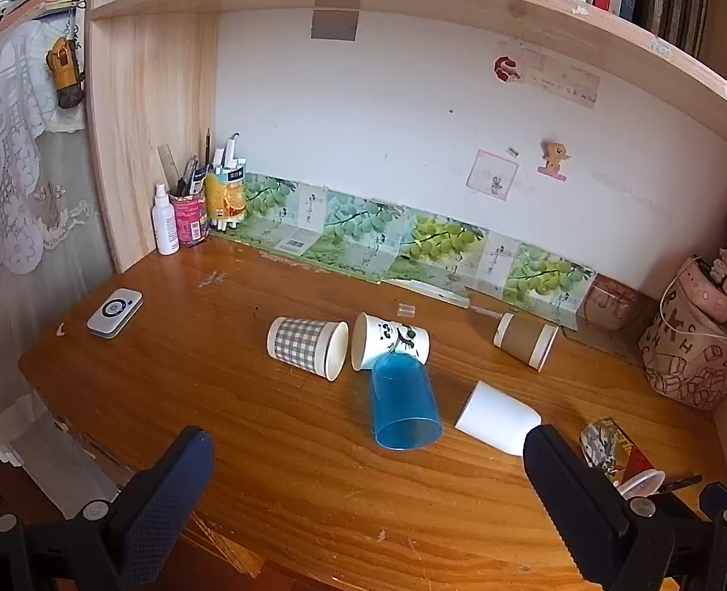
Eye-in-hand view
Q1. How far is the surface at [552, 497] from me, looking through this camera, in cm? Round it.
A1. The depth is 8 cm.

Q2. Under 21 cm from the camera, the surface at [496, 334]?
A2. nope

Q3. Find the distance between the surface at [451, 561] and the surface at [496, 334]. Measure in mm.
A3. Approximately 318 mm.

